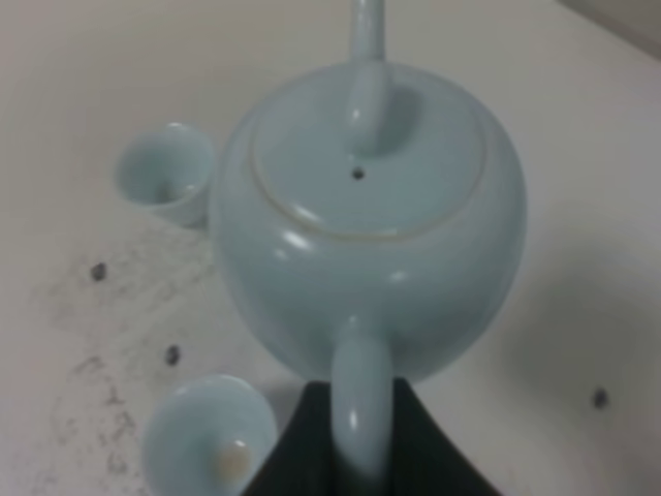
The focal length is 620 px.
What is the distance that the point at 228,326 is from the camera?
328mm

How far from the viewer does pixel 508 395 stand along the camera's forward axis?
293 millimetres

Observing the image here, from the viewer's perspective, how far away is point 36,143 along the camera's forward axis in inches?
16.36

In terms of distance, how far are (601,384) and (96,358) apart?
25.0cm

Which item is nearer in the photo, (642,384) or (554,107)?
(642,384)

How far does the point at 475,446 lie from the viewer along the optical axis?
28.3 centimetres

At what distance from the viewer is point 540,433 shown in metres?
0.283

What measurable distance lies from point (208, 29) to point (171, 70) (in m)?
0.045

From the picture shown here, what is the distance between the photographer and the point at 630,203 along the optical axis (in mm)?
340

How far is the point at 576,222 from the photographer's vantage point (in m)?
0.337

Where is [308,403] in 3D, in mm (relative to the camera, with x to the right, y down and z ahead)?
(-3, 24, 99)

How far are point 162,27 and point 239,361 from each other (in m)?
0.276

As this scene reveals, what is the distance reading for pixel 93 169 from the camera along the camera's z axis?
15.63 inches

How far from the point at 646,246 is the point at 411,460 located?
0.286 m

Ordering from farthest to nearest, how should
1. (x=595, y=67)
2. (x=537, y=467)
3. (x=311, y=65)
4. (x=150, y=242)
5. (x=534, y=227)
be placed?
1. (x=311, y=65)
2. (x=595, y=67)
3. (x=150, y=242)
4. (x=534, y=227)
5. (x=537, y=467)

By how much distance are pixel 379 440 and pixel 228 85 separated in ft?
1.208

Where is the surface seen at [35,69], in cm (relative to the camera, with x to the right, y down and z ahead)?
(-21.3, -13.1, 45.5)

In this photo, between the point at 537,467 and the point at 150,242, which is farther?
the point at 150,242

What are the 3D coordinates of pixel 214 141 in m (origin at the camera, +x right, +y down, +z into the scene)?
(-0.074, -0.070, 0.398)

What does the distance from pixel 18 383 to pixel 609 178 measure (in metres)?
0.335

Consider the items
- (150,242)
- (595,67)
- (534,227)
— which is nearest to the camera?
(534,227)

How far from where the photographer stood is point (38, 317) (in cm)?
34.4

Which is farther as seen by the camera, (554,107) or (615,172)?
(554,107)
